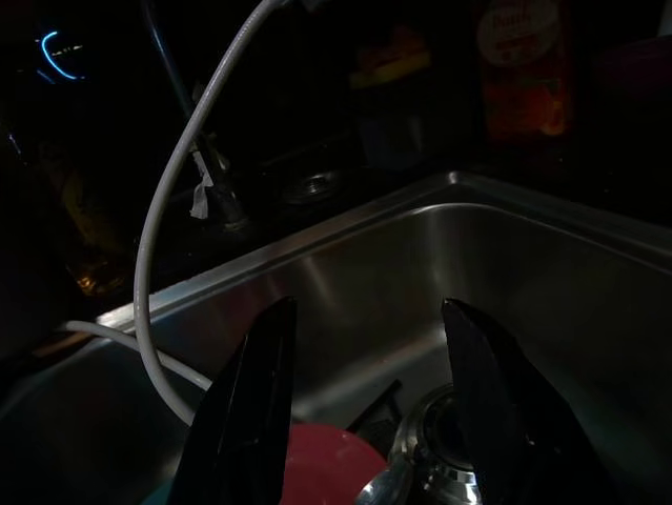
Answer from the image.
the point at x=388, y=259 further from lens than the point at x=28, y=177 yes
Is the point at x=429, y=362 nearer to the camera than the point at x=601, y=221, or the other way round? the point at x=601, y=221
What depth does the camera see the point at x=554, y=147 at? Roughly is fine. 441 mm
quick check: the point at x=430, y=479 or the point at x=410, y=210 closer to cam? the point at x=430, y=479
Say how far the point at x=430, y=479 is from the point at x=410, y=210. Roughly is fine. 270 mm
